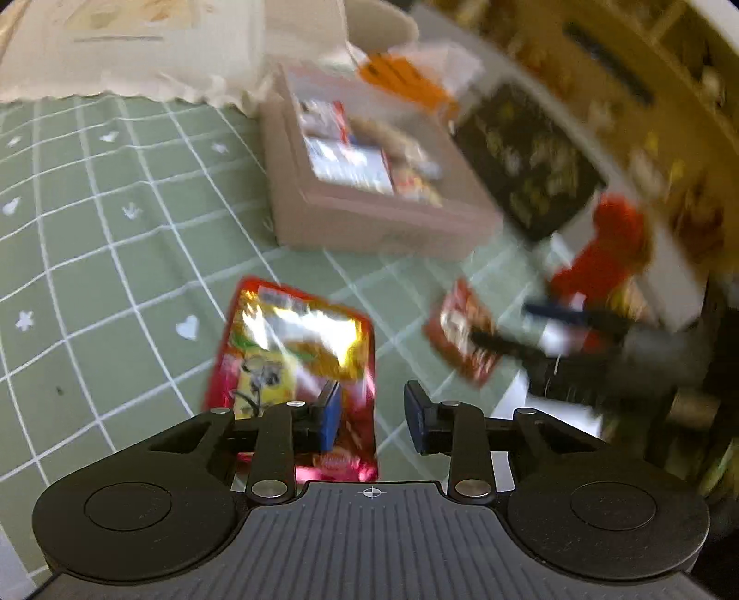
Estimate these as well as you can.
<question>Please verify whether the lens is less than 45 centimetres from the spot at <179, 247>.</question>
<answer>Yes.</answer>
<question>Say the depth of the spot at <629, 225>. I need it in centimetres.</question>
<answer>Estimated at 33.8 centimetres.</answer>
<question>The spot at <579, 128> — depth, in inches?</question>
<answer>It's 37.6 inches away.</answer>
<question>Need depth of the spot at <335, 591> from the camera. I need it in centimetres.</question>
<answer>Maybe 3.7 centimetres.</answer>
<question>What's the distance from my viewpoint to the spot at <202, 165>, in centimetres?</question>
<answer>Depth: 24.6 centimetres.</answer>
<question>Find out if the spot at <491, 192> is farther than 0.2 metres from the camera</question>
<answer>Yes.</answer>
